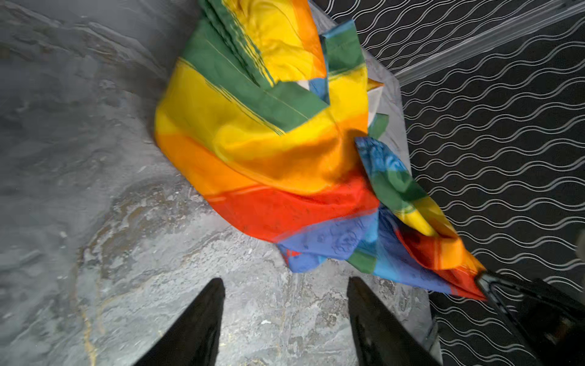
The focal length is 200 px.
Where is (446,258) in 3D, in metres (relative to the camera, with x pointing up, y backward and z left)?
(-0.086, -0.220, -0.171)

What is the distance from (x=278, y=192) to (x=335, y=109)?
142 millimetres

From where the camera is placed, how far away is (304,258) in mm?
251

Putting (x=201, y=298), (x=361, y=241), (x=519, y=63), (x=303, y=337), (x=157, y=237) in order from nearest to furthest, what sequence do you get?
1. (x=201, y=298)
2. (x=157, y=237)
3. (x=361, y=241)
4. (x=303, y=337)
5. (x=519, y=63)

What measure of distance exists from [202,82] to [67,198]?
0.394 ft

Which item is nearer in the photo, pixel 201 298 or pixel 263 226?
pixel 201 298

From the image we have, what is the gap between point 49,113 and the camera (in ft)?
0.459

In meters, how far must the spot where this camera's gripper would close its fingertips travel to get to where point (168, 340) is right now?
0.051

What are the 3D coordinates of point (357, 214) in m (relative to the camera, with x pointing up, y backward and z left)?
(-0.043, -0.231, -0.078)

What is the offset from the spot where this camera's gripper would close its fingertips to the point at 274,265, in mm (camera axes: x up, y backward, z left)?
(-55, -157, 17)

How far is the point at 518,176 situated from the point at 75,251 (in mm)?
818

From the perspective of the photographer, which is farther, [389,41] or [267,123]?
[389,41]

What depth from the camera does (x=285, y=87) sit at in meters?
0.188

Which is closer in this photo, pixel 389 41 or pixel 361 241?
pixel 361 241

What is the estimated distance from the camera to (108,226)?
153 millimetres

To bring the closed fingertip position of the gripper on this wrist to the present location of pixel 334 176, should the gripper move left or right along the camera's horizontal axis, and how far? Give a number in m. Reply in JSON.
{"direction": "right", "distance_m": 0.051}

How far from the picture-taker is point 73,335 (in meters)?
0.134

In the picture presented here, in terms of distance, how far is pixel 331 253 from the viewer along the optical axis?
0.220 meters

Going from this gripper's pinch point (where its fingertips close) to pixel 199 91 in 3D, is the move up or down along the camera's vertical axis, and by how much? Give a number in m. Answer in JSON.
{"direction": "up", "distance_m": 0.110}

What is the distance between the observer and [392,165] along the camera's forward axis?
26.3 centimetres

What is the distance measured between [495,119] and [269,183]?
701mm

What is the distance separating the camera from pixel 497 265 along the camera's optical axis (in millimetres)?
530

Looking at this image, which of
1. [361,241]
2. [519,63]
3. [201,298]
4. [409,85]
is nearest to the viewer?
[201,298]

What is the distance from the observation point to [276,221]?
0.202 meters

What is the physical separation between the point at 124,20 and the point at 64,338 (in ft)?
0.750

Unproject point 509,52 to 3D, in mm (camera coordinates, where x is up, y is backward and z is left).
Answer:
(299, -540, -588)

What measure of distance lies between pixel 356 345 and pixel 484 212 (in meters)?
0.696
